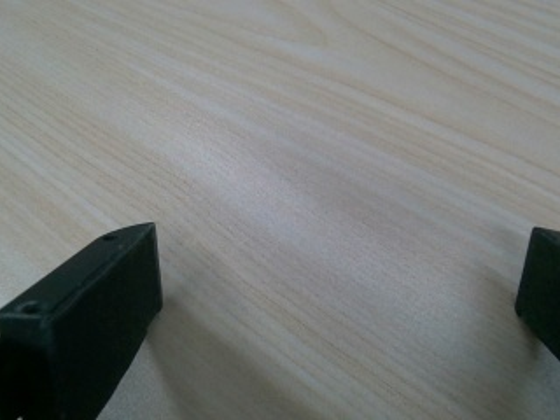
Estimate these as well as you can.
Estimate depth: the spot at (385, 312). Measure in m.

0.096m

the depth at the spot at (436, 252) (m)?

0.102m

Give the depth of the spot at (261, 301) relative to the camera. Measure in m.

0.099m

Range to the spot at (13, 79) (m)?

0.140m

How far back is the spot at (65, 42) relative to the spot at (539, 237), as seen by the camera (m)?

0.072m

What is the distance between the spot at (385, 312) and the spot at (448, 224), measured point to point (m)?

0.032m

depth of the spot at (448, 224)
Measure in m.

0.106m

